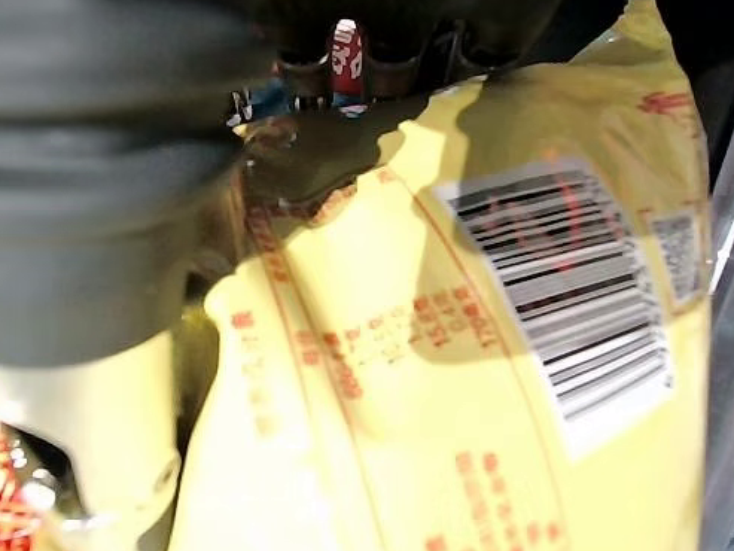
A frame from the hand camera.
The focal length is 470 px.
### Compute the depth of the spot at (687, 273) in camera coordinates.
9.7 cm.

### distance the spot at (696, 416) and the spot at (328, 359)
7.6 cm.

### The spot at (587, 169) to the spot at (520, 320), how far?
3.3 cm.

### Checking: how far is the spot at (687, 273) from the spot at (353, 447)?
7.3 cm.

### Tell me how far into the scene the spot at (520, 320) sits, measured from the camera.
8.2 cm.

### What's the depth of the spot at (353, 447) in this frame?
7.2 cm.

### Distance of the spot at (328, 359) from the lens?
7.2 cm.

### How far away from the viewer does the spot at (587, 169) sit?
9.3 cm.

